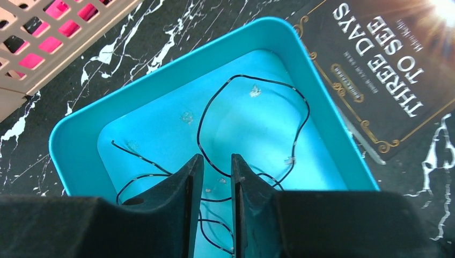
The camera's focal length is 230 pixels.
What left-right shift would put the TCP in line with the teal rounded-corner plastic tray at pixel (75, 145), in centimeters?
=> 10.7 cm to the left
What lateral correction lines the TCP up with the dark gold-framed book at pixel (386, 70), in centimeters?
=> 14.3 cm to the right
